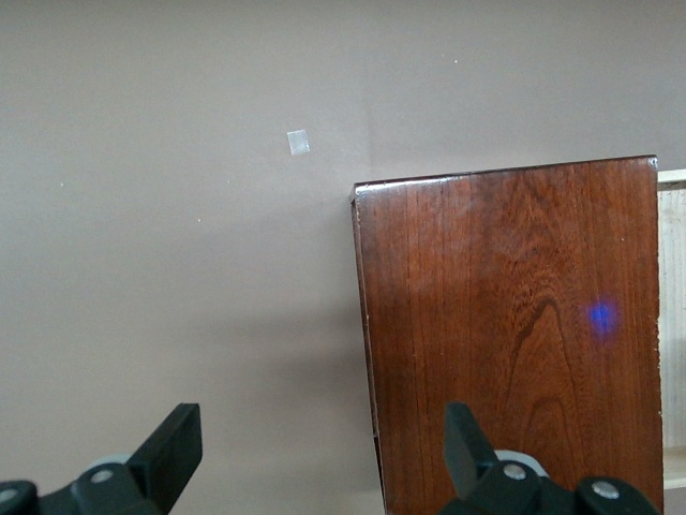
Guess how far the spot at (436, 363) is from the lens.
About 36.0 cm.

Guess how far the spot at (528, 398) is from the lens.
About 36.7 cm.

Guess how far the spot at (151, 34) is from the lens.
About 52.1 cm.

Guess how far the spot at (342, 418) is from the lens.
About 58.0 cm.

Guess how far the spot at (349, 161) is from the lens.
About 54.4 cm.

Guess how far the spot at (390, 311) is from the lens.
About 35.3 cm.

